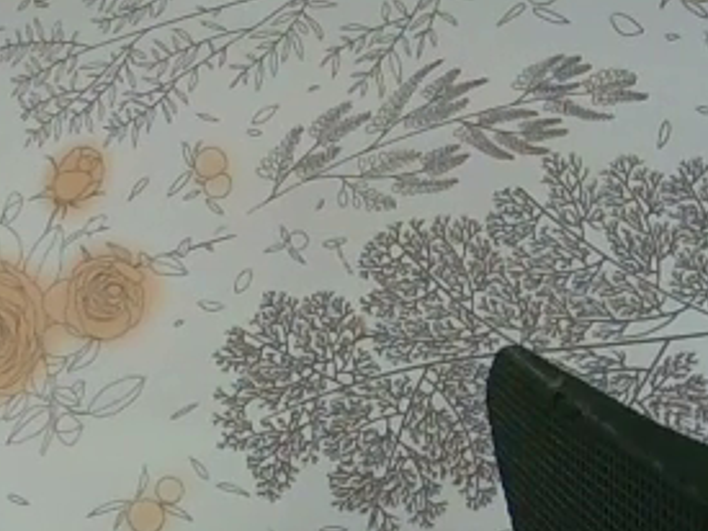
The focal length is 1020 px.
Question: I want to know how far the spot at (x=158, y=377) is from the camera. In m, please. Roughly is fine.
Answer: ~0.30m

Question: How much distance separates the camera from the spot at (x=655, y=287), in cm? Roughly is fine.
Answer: ~27cm

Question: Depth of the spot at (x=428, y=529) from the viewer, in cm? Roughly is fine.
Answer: ~28cm

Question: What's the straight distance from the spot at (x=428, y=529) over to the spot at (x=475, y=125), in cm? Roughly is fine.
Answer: ~11cm

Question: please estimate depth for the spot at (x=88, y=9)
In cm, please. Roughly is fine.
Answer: ~32cm

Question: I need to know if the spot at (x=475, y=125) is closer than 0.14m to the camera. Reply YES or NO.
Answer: NO

